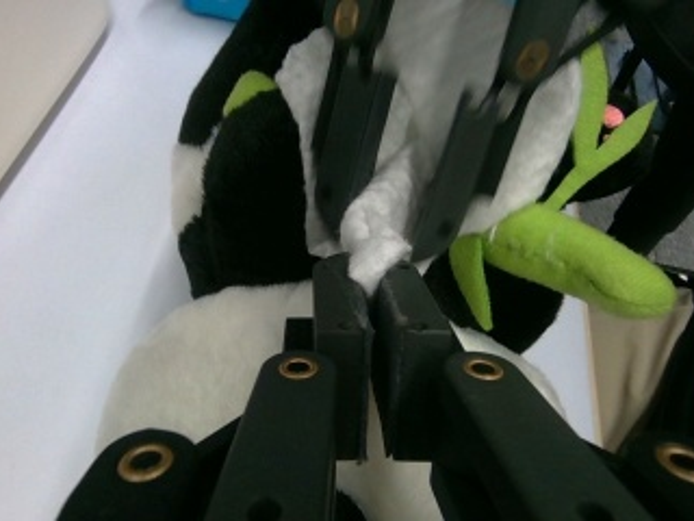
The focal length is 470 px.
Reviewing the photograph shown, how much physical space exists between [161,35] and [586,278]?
11.81 inches

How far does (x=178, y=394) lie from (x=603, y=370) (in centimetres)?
34.5

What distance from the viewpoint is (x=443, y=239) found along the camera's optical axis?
0.380 feet

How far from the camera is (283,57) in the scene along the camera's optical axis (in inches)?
5.49

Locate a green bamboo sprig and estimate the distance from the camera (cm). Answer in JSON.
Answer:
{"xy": [575, 255], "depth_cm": 11.5}

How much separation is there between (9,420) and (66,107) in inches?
7.03

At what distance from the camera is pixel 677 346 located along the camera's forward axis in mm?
360

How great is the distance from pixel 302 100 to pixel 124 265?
15.0cm

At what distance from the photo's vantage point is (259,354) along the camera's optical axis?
9.7 cm

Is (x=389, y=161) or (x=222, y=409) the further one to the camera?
(x=389, y=161)

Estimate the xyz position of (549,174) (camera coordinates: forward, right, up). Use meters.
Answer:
(0.125, 0.052, 0.022)

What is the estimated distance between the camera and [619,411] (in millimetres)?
344

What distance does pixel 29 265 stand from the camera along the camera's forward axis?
225 mm

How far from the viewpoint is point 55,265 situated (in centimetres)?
22.6

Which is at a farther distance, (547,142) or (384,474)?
(547,142)

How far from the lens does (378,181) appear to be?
12.4 centimetres

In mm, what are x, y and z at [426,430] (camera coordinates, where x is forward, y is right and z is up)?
(79, 13, -28)

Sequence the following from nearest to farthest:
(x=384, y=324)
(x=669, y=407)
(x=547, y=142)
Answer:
1. (x=384, y=324)
2. (x=547, y=142)
3. (x=669, y=407)
